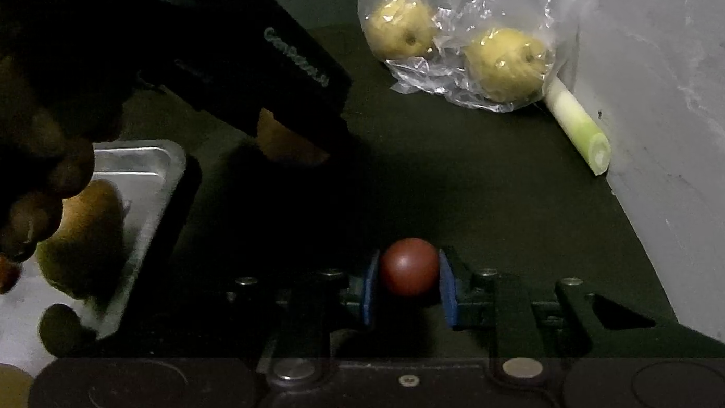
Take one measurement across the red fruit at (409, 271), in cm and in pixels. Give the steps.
True span ≈ 2.3 cm
Opposite edges: (409, 237), (409, 297)
Span in the image = 297 - 237 = 60 px
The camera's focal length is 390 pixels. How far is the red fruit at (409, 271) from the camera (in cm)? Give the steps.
Depth = focal length × true span / span in the image = 390 × 2.3 / 60 = 14.9 cm
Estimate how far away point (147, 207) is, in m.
0.204
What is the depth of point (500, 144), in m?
0.251
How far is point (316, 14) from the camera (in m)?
1.009
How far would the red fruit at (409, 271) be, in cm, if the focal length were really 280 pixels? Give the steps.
Depth = focal length × true span / span in the image = 280 × 2.3 / 60 = 10.7 cm
